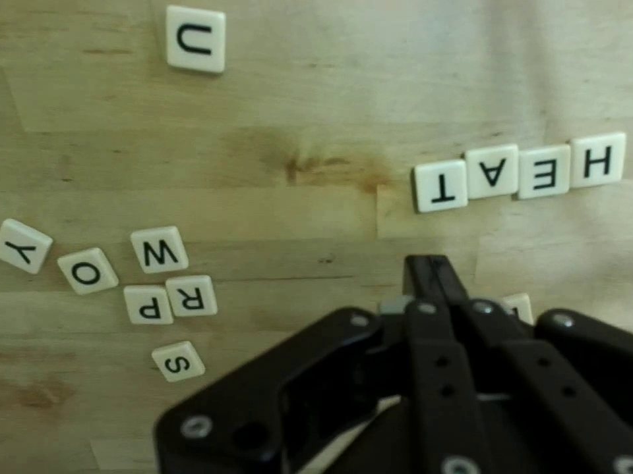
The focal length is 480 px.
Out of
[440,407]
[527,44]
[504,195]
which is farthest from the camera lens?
[504,195]

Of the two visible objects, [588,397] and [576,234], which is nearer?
[588,397]

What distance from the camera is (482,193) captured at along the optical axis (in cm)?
17.9

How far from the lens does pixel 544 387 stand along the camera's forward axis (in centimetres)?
8.7

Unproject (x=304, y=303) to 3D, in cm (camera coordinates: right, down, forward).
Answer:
(-0.5, 2.9, 21.1)

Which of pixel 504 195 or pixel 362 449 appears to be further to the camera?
pixel 504 195

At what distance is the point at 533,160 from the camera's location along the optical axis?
0.173 metres

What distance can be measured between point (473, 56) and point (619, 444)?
0.129 m

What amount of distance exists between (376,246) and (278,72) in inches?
3.03

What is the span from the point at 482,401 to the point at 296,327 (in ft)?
0.428

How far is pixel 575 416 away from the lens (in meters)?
0.078

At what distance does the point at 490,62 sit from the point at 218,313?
0.487 feet

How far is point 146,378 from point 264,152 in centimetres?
13.0

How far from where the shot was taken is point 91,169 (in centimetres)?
18.7

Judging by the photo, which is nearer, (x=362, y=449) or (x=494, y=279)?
(x=362, y=449)

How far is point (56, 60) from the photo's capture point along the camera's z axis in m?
0.169

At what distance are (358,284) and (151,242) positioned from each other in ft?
0.283

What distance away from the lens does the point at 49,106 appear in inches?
6.96

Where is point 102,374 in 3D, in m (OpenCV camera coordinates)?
(-0.102, 0.066, 0.236)

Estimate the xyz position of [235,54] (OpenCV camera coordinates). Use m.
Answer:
(-0.027, -0.062, 0.165)

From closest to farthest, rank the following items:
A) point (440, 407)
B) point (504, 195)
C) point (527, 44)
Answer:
1. point (440, 407)
2. point (527, 44)
3. point (504, 195)

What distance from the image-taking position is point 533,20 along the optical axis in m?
0.155

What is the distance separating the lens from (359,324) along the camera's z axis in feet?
0.384
